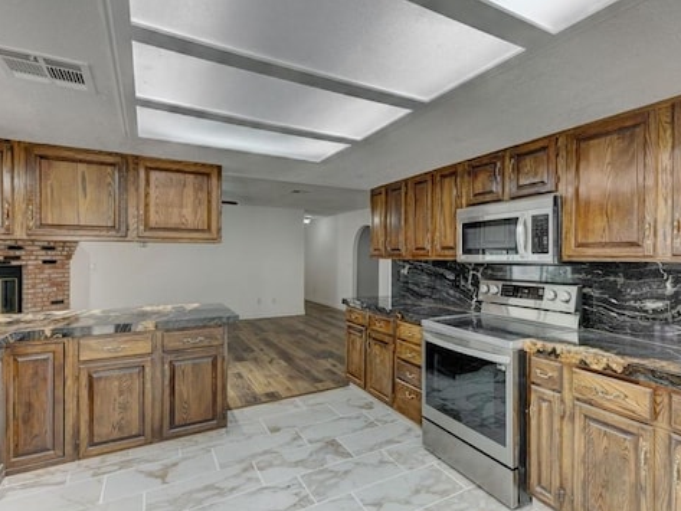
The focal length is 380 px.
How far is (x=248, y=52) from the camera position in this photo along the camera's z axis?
166cm

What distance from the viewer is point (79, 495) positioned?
233 cm

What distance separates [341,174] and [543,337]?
2.43 meters

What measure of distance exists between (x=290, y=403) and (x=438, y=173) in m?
2.55

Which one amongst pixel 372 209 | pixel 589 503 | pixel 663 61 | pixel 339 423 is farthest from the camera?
pixel 372 209

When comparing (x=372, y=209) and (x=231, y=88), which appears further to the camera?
(x=372, y=209)

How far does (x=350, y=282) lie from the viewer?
8.34 meters

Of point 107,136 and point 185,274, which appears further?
point 185,274

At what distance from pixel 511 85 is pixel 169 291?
23.1ft

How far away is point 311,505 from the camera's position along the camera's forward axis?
217 centimetres

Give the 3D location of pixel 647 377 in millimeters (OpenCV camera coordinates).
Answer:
(1340, 533, 1575)

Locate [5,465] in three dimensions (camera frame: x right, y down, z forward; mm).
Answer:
(-2086, 1317, 2512)

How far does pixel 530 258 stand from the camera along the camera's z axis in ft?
8.02

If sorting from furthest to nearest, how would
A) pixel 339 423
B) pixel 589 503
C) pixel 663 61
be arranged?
pixel 339 423 → pixel 589 503 → pixel 663 61

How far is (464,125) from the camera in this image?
7.56 feet

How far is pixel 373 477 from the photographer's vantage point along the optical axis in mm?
2433

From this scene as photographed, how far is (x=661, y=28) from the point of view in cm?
127

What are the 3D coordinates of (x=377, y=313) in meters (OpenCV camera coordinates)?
(0.36, 0.53, 3.52)

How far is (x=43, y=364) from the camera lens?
2.61 m

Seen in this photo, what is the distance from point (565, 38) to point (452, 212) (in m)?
1.88

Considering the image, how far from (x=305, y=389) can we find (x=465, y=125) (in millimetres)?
2998

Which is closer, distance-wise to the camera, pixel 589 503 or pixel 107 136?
pixel 589 503

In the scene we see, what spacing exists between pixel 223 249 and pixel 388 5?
6930 mm
